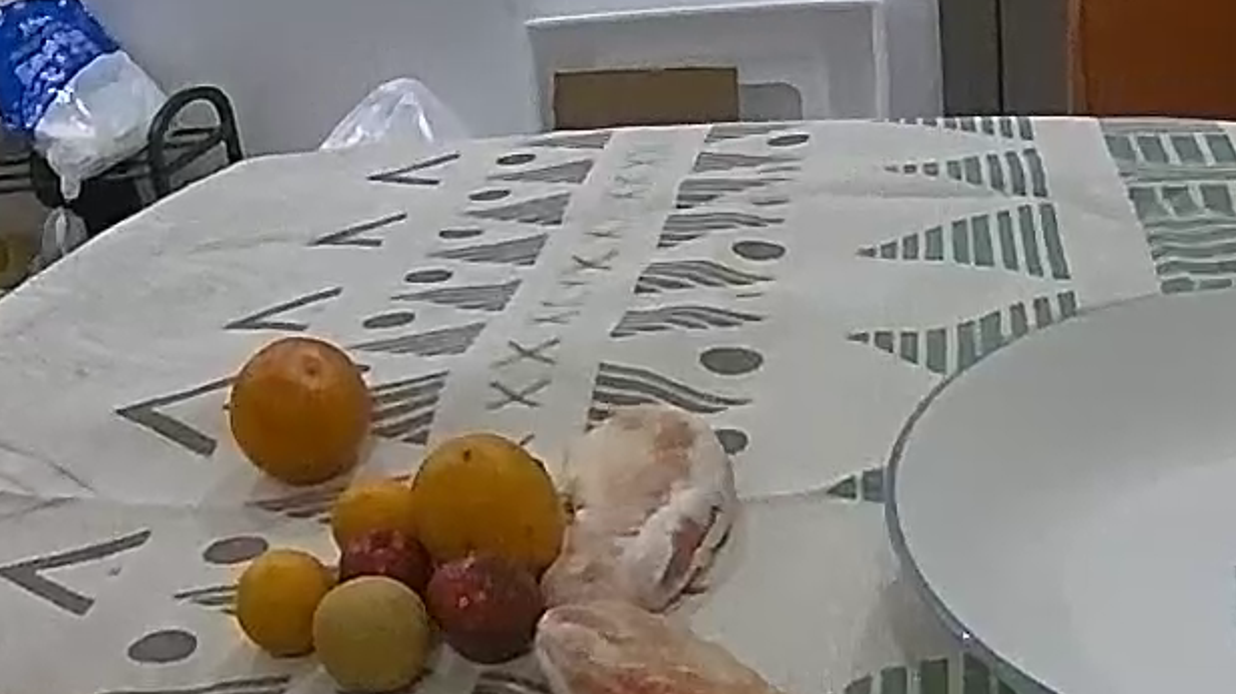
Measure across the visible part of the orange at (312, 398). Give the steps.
Physical size ≈ 4.1 cm
Opposite edges: (251, 460), (352, 359)
Apparent size = √((352 - 251)² + (460 - 359)²) = 143 px
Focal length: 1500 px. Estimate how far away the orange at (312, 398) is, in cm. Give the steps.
Distance from the camera = focal length · physical size / apparent size = 1500 · 4.1 / 143 = 43.0 cm
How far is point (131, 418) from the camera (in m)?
0.47
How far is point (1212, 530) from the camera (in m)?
0.34
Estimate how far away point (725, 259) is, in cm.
52.9
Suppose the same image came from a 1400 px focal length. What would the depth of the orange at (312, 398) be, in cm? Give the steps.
Distance from the camera = focal length · physical size / apparent size = 1400 · 4.1 / 143 = 40.1 cm
